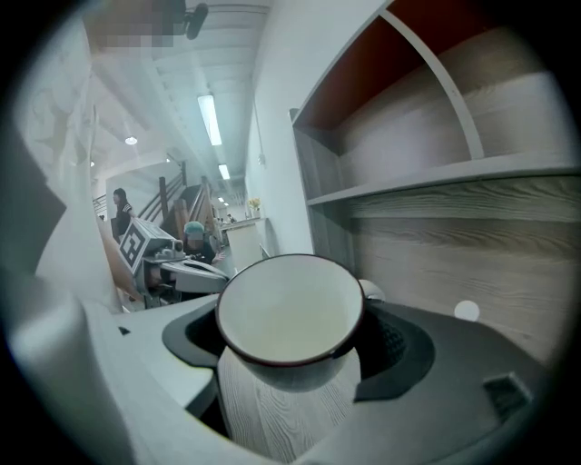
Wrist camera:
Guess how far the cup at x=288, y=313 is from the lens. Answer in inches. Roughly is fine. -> 3 in.
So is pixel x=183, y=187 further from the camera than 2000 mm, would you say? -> Yes.
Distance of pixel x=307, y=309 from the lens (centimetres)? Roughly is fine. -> 8 cm.
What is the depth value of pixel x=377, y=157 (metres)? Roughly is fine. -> 0.26 m.
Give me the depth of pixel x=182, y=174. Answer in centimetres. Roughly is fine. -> 294 cm.
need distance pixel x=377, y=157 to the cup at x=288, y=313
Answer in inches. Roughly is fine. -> 13 in.
